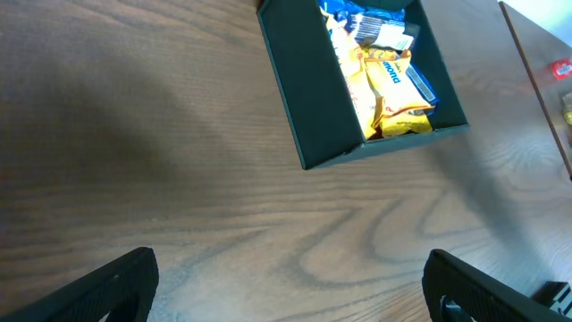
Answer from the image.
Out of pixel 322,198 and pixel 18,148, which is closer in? pixel 18,148
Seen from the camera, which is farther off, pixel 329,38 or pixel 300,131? pixel 300,131
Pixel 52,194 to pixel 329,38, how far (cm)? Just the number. 22.9
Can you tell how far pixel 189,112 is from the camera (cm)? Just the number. 24.5
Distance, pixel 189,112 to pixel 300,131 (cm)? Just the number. 10.5
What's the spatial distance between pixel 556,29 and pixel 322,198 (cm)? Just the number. 130.1
